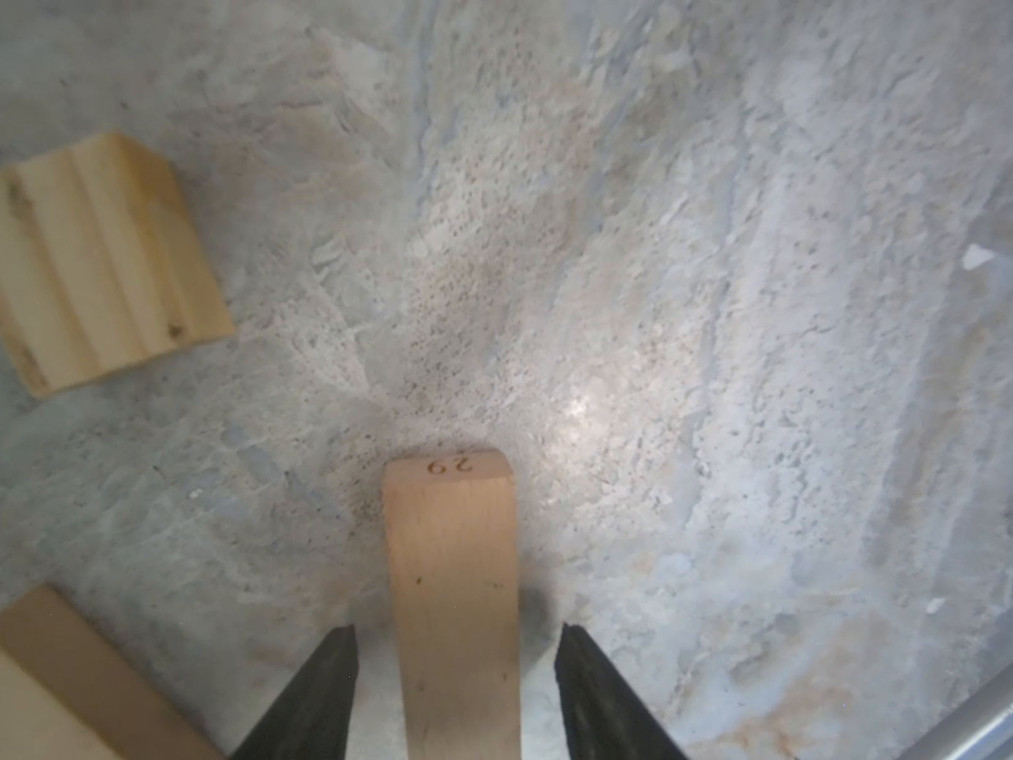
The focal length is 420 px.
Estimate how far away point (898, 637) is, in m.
0.114
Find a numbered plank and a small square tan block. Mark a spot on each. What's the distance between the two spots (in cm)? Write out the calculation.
Numbered plank: pixel (447, 497), depth ≈ 7.9 cm
Small square tan block: pixel (71, 235), depth ≈ 6.5 cm
Difference across the image ≈ 7.0 cm
Depth difference = 7.9 − 6.5 = 1.4 cm
Straight-line distance = √(difference across the image² + depth difference²) = √(7.0² + 1.4²) = 7.1 cm
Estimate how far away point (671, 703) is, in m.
0.112
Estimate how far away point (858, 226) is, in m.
0.090
